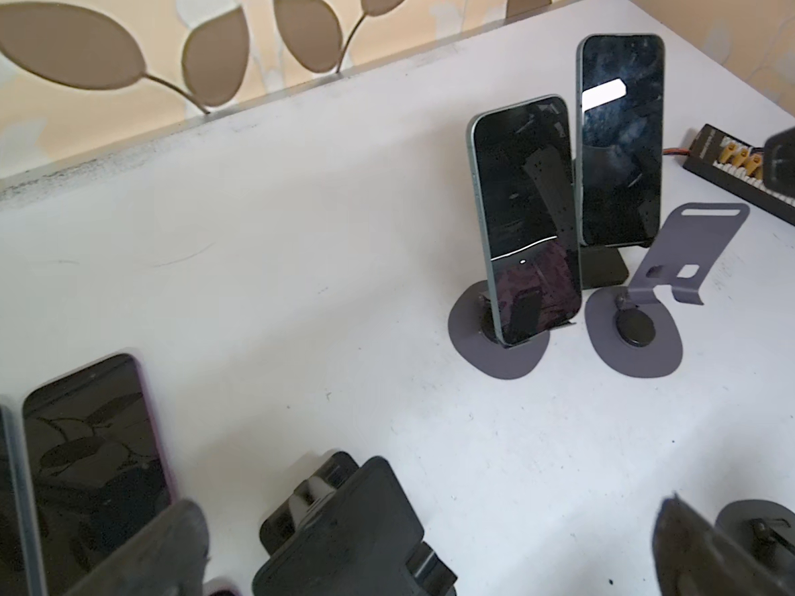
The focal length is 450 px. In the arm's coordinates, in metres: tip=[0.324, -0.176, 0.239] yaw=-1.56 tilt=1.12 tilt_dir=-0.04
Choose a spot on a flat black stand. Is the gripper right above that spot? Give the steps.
Flat black stand: at (354, 565)
Going straight down, the gripper lands at: (397, 585)
Offset right in the image ≈ -0.021 m
Offset up in the image ≈ 0.005 m
Image right, in the arm's axes = (cos(yaw), sin(yaw)) = (cos(-1.56), sin(-1.56)) = (0.011, -1.000)
Image up, in the arm's axes = (-sin(yaw), cos(yaw)) = (1.000, 0.011)
Move = offset right × image right + offset up × image up = -0.021 × (0.011, -1.000) + 0.005 × (1.000, 0.011) = (0.005, 0.021) m
New position = tip + move = (0.324, -0.176) + (0.005, 0.021) = (0.329, -0.155) m
Distance to move = √(0.005² + 0.021²) = 0.022 m
Lined up (within 0.02 m)? 0.022 ≥ 0.02, so no
